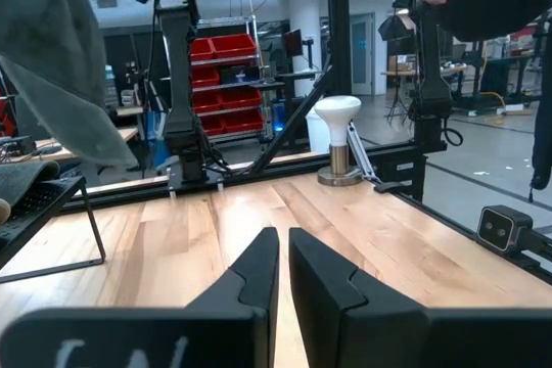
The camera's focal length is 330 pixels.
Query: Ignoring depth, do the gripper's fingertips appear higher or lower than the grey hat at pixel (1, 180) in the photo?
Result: In the photo, the gripper's fingertips appear lower than the grey hat at pixel (1, 180).
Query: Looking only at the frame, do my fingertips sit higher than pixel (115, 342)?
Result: Yes.
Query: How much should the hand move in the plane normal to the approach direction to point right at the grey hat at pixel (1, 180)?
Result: Move 11 inches left and 2 inches down.
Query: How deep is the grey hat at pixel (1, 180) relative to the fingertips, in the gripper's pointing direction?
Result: Something like 9 inches.
